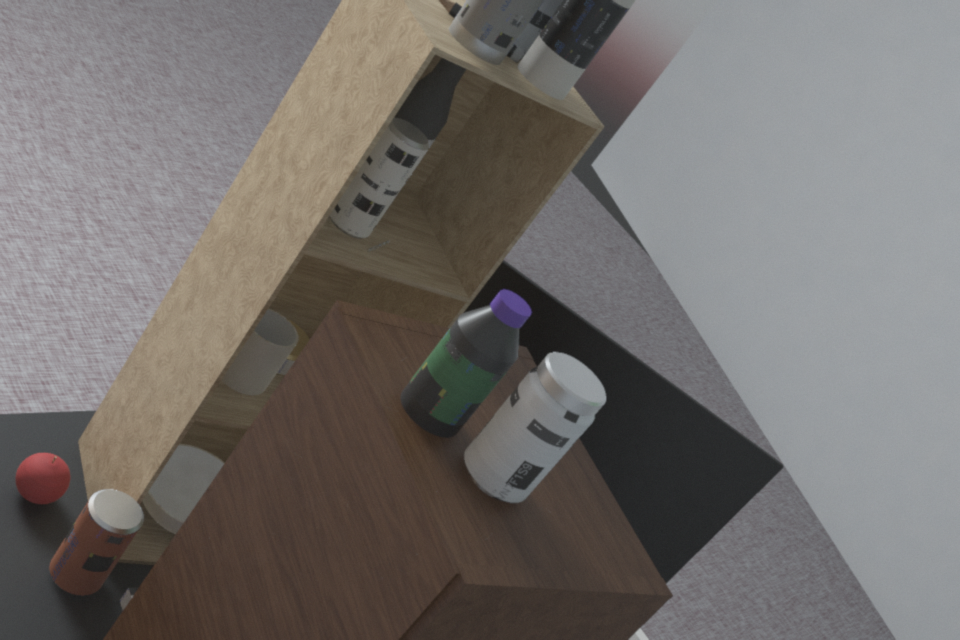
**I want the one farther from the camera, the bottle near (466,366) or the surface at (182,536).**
the surface at (182,536)

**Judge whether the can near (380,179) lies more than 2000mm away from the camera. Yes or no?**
no

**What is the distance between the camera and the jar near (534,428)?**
848mm

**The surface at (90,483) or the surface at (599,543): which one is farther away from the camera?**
the surface at (90,483)

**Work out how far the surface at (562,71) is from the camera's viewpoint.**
1150mm

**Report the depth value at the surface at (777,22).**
6033mm

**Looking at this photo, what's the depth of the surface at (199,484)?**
1552mm

